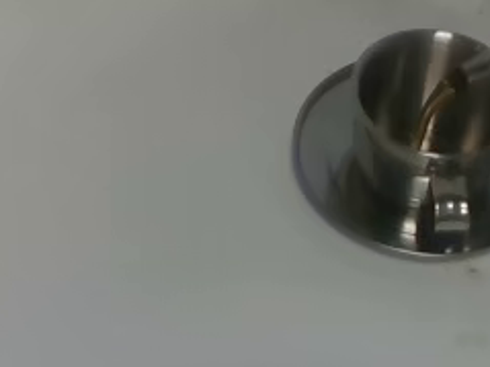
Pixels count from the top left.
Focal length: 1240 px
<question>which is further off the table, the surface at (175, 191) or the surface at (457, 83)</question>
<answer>The surface at (457, 83)</answer>
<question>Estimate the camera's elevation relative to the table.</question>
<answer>13.5in</answer>
